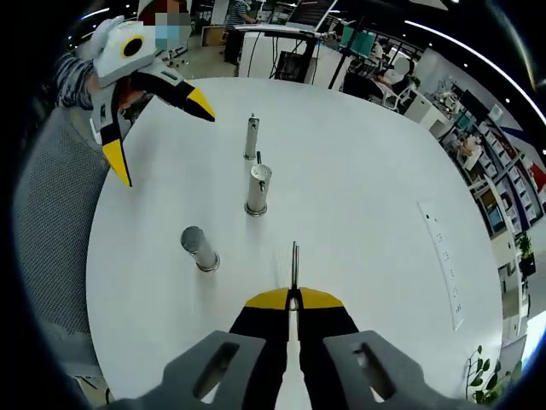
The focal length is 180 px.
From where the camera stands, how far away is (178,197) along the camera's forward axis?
0.198m

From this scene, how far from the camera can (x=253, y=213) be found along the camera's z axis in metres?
0.209

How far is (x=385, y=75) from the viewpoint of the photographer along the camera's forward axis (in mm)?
1592

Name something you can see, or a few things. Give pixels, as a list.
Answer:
- cotter pin [294,264]

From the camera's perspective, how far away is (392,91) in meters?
1.654

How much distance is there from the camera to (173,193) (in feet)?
0.652

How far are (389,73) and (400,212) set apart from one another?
8.124ft

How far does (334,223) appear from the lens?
23.2 centimetres

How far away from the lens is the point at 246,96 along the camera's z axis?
356 millimetres

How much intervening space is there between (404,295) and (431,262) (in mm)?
105

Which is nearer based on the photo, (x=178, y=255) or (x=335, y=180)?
(x=178, y=255)

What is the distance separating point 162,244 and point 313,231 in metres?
0.180

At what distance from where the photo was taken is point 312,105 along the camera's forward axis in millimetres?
395

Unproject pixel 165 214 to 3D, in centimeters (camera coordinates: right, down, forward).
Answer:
(-14.4, 0.7, 18.3)

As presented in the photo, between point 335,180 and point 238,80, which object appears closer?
point 335,180

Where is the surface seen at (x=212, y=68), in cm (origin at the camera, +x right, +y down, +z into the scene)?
(-119.4, -228.6, 210.8)

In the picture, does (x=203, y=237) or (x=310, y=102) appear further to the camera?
(x=310, y=102)

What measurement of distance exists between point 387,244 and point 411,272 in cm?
6.6
